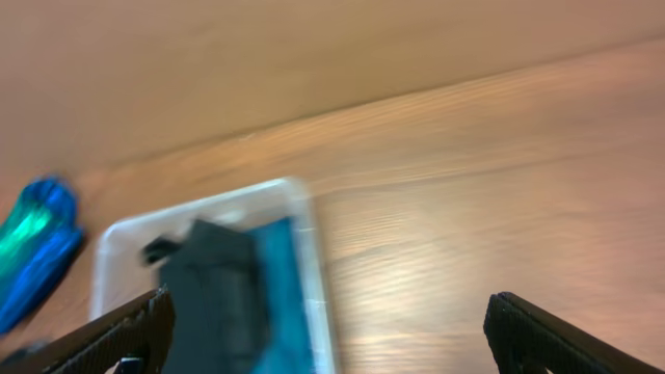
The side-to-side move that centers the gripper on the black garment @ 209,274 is 0.15 m to the left.
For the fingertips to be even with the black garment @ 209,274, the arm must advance 0.25 m.
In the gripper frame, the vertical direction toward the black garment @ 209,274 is down.
